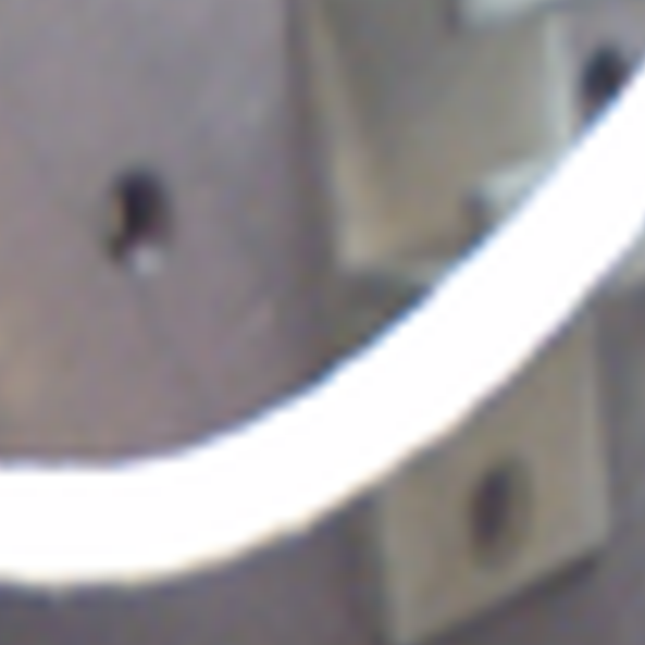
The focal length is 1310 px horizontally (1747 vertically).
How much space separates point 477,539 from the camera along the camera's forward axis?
5.45 inches

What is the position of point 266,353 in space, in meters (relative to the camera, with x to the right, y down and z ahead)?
(-0.005, 0.002, 0.124)

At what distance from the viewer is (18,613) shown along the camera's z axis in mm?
113

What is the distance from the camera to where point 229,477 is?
0.091 meters

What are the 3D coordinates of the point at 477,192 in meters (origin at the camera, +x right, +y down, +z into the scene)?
(0.012, -0.008, 0.103)

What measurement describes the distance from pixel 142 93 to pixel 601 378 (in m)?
0.058

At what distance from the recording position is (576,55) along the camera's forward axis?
0.462 ft

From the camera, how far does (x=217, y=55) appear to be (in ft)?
0.391

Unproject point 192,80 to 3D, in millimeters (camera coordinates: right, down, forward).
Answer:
(-12, -16, 118)

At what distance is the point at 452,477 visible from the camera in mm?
130

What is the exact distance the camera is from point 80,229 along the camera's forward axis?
0.374 feet

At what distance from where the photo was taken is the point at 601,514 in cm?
14.0

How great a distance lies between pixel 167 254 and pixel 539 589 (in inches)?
2.03

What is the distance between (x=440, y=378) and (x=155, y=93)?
0.040 meters

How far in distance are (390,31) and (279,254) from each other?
0.063ft

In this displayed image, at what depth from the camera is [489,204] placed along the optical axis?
10.2 centimetres
